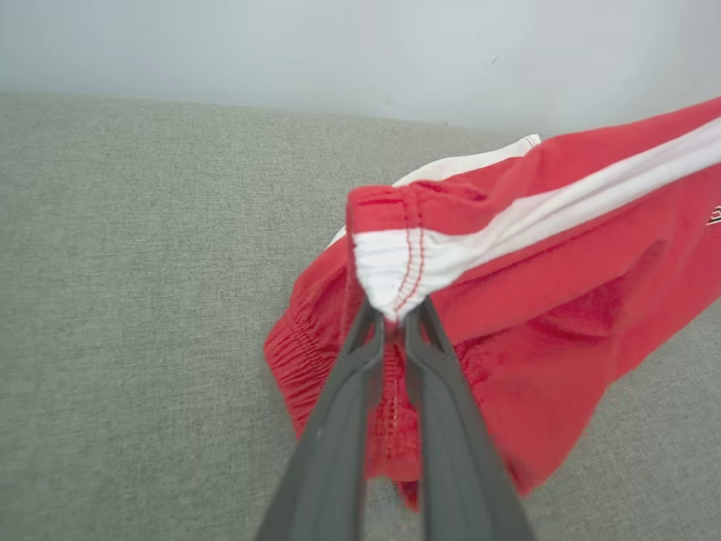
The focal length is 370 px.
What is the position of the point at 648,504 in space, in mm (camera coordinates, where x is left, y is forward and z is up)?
(-127, 150, -104)

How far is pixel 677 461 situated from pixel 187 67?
473mm

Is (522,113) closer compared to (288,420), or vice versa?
(288,420)

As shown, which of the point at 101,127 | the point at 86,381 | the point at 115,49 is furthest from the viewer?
the point at 115,49

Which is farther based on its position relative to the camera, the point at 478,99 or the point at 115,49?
the point at 478,99

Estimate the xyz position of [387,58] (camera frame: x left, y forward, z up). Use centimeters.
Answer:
(-3.0, 38.8, 22.8)

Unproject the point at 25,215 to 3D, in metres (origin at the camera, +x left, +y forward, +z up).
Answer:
(0.149, 0.170, 0.025)

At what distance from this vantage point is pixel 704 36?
16.70 inches

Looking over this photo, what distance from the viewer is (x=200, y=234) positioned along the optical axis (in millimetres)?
180

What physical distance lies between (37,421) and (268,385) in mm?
75

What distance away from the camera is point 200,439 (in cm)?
13.4

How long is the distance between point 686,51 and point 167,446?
2.267ft

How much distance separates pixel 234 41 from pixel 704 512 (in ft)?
1.55

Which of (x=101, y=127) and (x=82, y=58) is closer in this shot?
(x=101, y=127)

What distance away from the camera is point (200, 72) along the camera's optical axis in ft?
1.20

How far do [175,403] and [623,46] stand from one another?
58.7 centimetres

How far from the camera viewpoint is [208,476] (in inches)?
5.05

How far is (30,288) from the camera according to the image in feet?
0.50

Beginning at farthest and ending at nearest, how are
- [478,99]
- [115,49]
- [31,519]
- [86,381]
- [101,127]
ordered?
[478,99], [115,49], [101,127], [86,381], [31,519]

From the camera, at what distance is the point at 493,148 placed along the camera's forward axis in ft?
0.94

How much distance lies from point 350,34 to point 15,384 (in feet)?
1.23

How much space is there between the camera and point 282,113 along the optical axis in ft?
0.83

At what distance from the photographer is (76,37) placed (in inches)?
12.64
